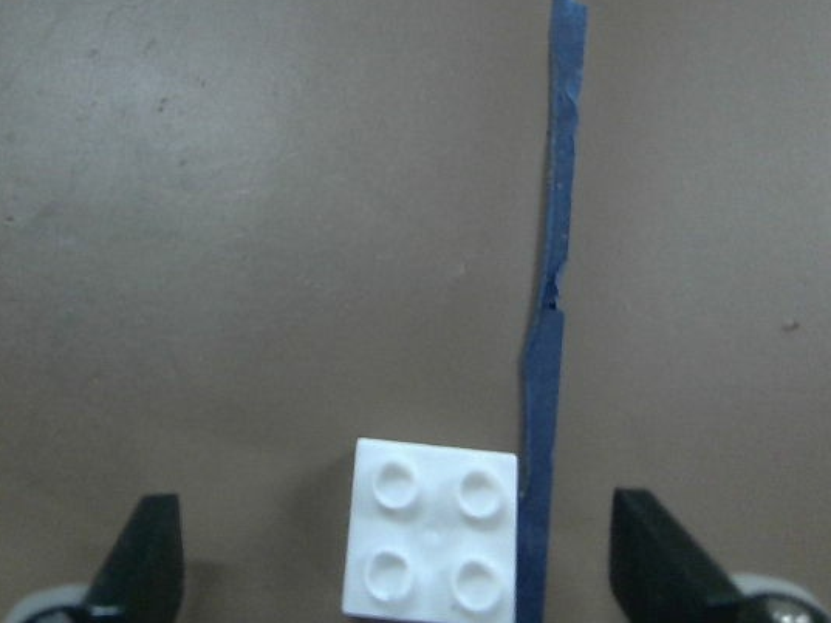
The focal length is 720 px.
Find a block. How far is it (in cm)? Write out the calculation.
Pixel: (434, 514)
Opposite edges: (350, 527), (515, 540)
Size in the image = sqrt((515 - 350)**2 + (540 - 527)**2) = 166 px
Physical size ~ 3.1 cm
Depth = focal length * physical size / size in the image = 720 * 3.1 / 166 = 13.4 cm
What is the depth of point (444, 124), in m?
0.188
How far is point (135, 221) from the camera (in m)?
0.178
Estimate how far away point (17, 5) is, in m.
0.200
